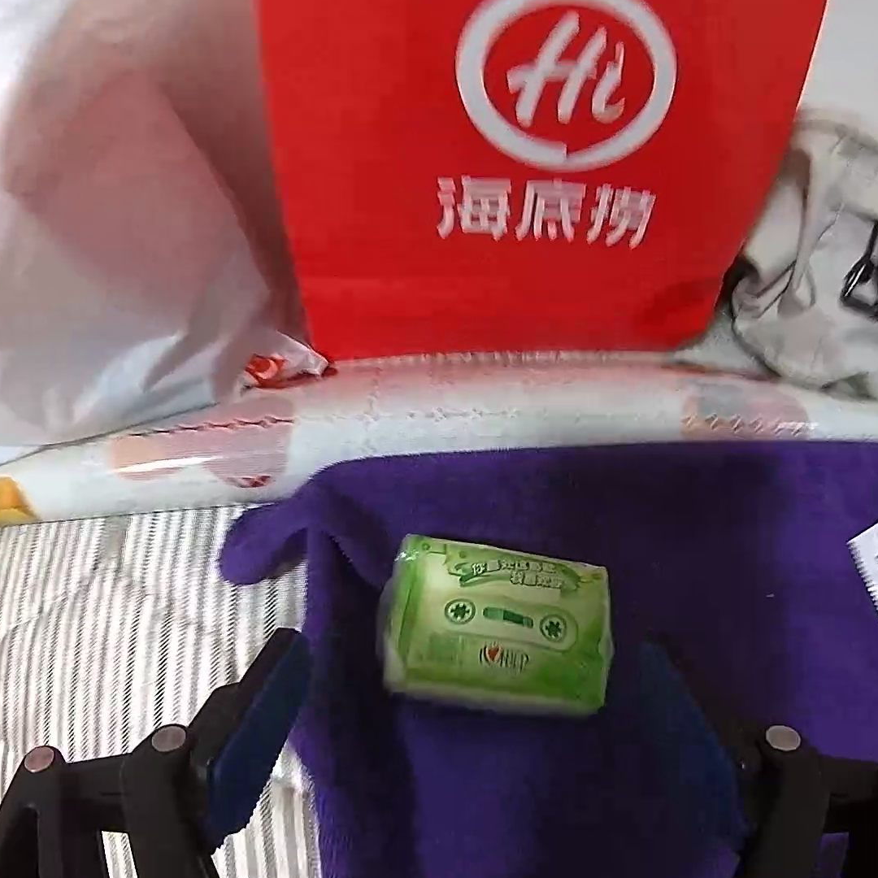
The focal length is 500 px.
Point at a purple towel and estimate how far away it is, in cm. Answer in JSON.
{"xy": [728, 558], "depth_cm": 20.6}
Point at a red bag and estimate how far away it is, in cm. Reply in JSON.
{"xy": [541, 143], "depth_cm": 15.8}
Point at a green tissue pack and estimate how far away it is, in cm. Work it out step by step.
Position in the image: (497, 624)
Edges: (380, 614), (613, 644)
Apparent size = sqrt((613 - 380)^2 + (644 - 614)^2) = 235 px
Physical size: about 7.9 cm
Depth = focal length * physical size / apparent size = 500 * 7.9 / 235 = 16.8 cm
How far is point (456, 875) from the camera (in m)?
0.133
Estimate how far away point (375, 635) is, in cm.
16.1
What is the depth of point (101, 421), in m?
0.167
